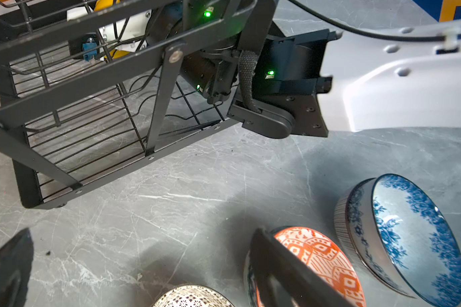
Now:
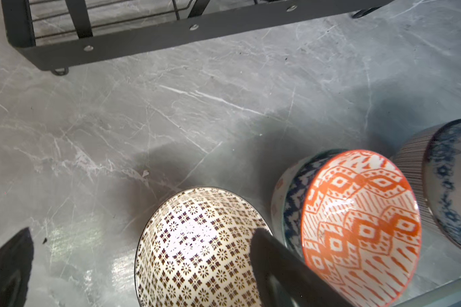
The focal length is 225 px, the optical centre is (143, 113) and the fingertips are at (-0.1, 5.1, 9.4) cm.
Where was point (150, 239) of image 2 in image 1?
out of view
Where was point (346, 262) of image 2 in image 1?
out of view
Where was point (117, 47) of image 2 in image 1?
[100, 183]
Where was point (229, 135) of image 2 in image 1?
[202, 225]
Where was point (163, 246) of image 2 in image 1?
out of view
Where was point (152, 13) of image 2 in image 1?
[123, 144]
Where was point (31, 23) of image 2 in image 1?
[39, 188]
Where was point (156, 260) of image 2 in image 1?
out of view
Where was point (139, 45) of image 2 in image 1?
[116, 176]
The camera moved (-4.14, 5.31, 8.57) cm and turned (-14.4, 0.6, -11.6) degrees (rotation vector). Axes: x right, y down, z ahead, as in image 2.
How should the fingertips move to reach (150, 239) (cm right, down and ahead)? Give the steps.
In image 1: out of view, so can't triangulate
Depth by eye: about 20.2 cm
Right of the camera: about 0.6 cm
Down from the camera: about 10.6 cm
From the fingertips = (right, down, depth) - fingertips = (0.6, 10.6, 20.2) - (-0.1, 5.1, 9.4) = (0.7, 5.5, 10.8) cm
Between the fingers? no
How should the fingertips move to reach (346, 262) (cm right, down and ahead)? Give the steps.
In image 1: out of view, so can't triangulate
Depth by eye: about 20.9 cm
Right of the camera: about 19.0 cm
Down from the camera: about 12.9 cm
From the fingertips = (right, down, depth) - fingertips = (19.0, 12.9, 20.9) - (-0.1, 5.1, 9.4) = (19.1, 7.8, 11.5) cm
Between the fingers? no
